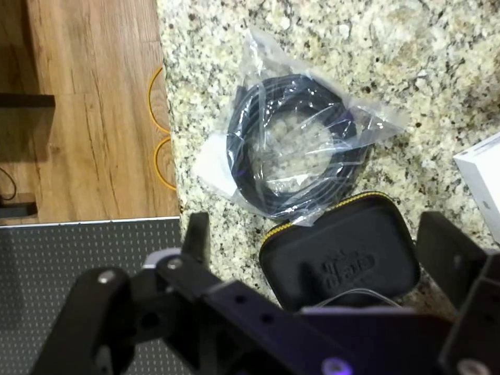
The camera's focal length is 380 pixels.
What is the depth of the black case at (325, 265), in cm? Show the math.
Physical size ≈ 13.4 cm
Endpoints: (271, 287), (409, 233)
Apparent size = √((409 - 271)² + (287 - 233)²) = 148 px
Distance = focal length × physical size / apparent size = 380 × 13.4 / 148 = 34.4 cm
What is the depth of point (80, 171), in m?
1.359
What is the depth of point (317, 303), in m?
0.349
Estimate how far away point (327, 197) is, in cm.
36.6
